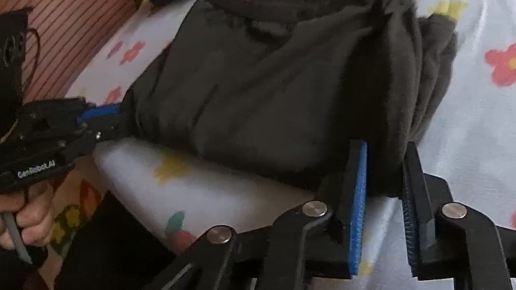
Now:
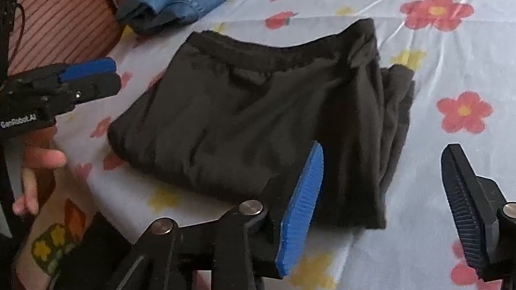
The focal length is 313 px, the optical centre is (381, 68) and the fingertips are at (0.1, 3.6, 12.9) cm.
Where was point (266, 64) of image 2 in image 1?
[288, 15]
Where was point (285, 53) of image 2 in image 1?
[310, 3]
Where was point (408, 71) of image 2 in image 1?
[449, 22]
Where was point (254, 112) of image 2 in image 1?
[274, 66]
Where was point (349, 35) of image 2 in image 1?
out of view
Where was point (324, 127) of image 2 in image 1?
[350, 78]
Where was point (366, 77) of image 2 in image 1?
[401, 26]
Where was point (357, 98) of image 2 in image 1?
[390, 49]
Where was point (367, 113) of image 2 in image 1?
[401, 64]
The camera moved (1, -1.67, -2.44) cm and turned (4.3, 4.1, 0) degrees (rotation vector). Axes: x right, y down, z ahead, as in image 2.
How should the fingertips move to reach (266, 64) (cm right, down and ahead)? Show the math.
Same point in image 1: (288, 15)
Lens distortion: small
With the camera's turn undone = (288, 15) rotated by (-4.3, -4.1, 0) degrees = (264, 38)
Parallax in y = 38 − 64 = -26 px
Pixels from centre = 38 − 68 = -30 px
Depth = (focal length × move down − pixels from centre × move ahead) ÷ parallax = (313 × (-1.67) − (-30) × (-2.44)) ÷ (-26) = (-522.71 − 73.2) ÷ (-26) = -595.91 ÷ (-26) = 22.9 cm
Right of the camera ≈ -8.9 cm
Down from the camera ≈ -0.3 cm
From the fingertips = (right, down, depth) − fingertips = (-8.9, -0.3, 22.9) − (0.1, 3.6, 12.9) = (-9.0, -3.9, 10.0) cm
Between the fingers? no
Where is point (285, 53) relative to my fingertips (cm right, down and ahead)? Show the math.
Same point in image 1: (310, 3)
Lens distortion: small
With the camera's turn undone = (310, 3) rotated by (-4.3, -4.1, 0) degrees = (287, 26)
Parallax in y = 26 − 53 = -27 px
Pixels from centre = 26 − 68 = -42 px
Depth = (focal length × move down − pixels from centre × move ahead) ÷ parallax = (313 × (-1.67) − (-42) × (-2.44)) ÷ (-27) = (-522.71 − 102.48) ÷ (-27) = -625.19 ÷ (-27) = 23.2 cm
Right of the camera ≈ -7.3 cm
Down from the camera ≈ -1.2 cm
From the fingertips = (right, down, depth) − fingertips = (-7.3, -1.2, 23.2) − (0.1, 3.6, 12.9) = (-7.4, -4.8, 10.3) cm
Between the fingers? no
